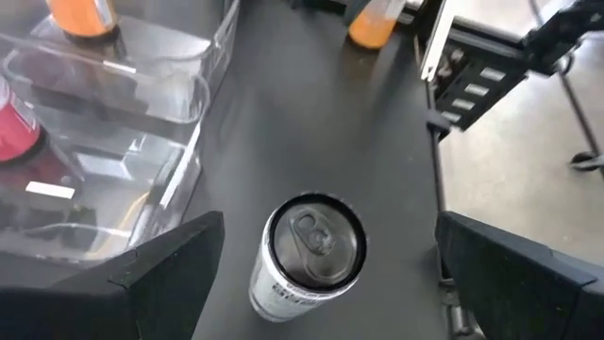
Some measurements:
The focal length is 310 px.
(1) With equal real widths, which would appear wider in the image: the orange can at x=85, y=17 or the dark can at x=313, y=245?
Solution: The dark can.
(2) To stretch a string straight from the camera to one object, which needs the shorter string, the dark can at x=313, y=245 or the orange can at x=85, y=17?
Solution: The dark can.
(3) When the dark can at x=313, y=245 is spotted after the orange can at x=85, y=17 during a straight side-to-side glance across the photo, toward which side, left or right, is the glance moving?
Solution: Right.
(4) If the orange can at x=85, y=17 and the dark can at x=313, y=245 traded places, would the orange can at x=85, y=17 then be on the right or left of the dark can at x=313, y=245 in the photo?
Solution: Right.
